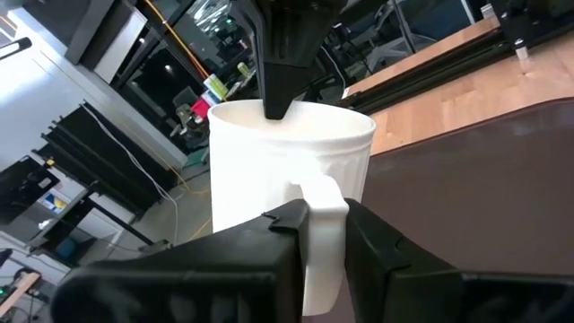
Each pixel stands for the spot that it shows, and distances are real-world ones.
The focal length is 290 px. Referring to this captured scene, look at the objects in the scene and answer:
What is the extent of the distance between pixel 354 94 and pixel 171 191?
448.0cm

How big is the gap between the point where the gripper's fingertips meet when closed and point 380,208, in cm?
29.7

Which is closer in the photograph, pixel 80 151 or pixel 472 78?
pixel 472 78

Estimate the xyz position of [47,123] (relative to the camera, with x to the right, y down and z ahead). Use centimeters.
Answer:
(-323.0, -54.5, 382.4)

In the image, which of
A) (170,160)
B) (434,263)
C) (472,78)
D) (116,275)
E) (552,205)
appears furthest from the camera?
(170,160)

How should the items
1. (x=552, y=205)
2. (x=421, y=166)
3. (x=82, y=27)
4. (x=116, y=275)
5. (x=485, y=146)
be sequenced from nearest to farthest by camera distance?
(x=116, y=275) < (x=552, y=205) < (x=485, y=146) < (x=421, y=166) < (x=82, y=27)

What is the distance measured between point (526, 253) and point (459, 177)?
11.3cm

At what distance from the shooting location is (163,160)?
4740mm

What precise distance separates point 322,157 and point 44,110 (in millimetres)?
5003

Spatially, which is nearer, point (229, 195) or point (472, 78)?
point (229, 195)

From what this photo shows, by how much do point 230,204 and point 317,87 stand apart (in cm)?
317.5

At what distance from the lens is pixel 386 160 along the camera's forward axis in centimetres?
42.9

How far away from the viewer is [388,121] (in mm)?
523

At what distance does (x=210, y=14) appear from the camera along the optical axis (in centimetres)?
356.0

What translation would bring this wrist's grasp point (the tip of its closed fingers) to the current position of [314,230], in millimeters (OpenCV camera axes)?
(-2, 2, -17)

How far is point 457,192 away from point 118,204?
4779mm

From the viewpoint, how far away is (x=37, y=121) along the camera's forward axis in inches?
147.69

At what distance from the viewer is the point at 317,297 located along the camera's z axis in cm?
10.4

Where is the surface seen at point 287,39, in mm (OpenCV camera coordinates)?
(-1, -75, 173)

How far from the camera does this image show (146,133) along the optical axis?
4.654 metres

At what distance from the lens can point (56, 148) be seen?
3820 millimetres

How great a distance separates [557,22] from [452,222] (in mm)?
321

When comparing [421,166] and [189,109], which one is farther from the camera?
[189,109]

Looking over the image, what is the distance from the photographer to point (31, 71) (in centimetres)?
379.3

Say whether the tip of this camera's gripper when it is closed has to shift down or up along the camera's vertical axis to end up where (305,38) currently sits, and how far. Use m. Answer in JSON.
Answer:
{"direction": "up", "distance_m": 0.095}

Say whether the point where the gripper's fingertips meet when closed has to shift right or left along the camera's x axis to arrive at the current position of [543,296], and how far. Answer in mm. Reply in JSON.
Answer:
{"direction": "right", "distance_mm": 21}

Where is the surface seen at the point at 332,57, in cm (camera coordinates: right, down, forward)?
(28.6, -71.2, 194.0)
